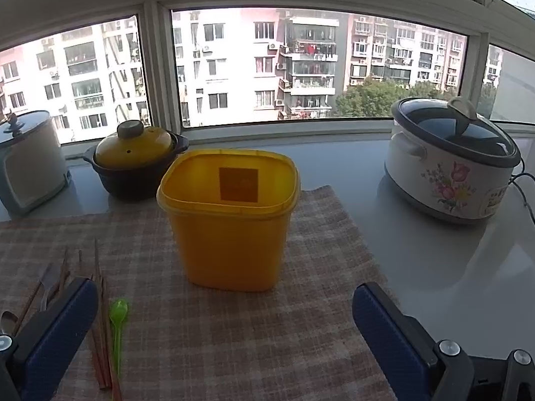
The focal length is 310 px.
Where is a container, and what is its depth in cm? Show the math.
Pixel: (227, 188)
Endpoints: (217, 288), (233, 150)
Span in pixels = √((233 - 217)² + (288 - 150)²) = 139 px
Real span ≈ 17.0 cm
Distance from the camera = focal length · real span / span in pixels = 310 · 17.0 / 139 = 37.9 cm
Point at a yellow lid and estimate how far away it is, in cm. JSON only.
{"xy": [135, 146], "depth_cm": 50.3}
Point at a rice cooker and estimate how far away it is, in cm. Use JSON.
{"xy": [449, 159], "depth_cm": 36.9}
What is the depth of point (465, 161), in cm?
35.0
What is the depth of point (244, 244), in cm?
30.5
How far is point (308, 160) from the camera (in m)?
0.630
